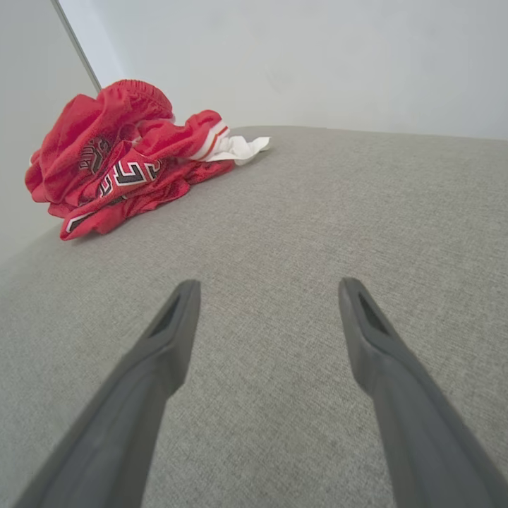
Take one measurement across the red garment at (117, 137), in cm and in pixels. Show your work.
Physical size: about 12.3 cm
Edges: (97, 96), (152, 209)
Size in the image = sqrt((152 - 97)^2 + (209 - 96)^2) = 126 px
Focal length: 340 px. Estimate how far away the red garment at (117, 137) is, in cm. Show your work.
Depth = focal length * physical size / size in the image = 340 * 12.3 / 126 = 33.2 cm
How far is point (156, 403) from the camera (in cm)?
7.6
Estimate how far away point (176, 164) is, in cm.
35.8
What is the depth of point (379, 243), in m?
0.223
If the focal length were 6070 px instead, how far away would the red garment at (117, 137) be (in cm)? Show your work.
Depth = focal length * physical size / size in the image = 6070 * 12.3 / 126 = 592.5 cm
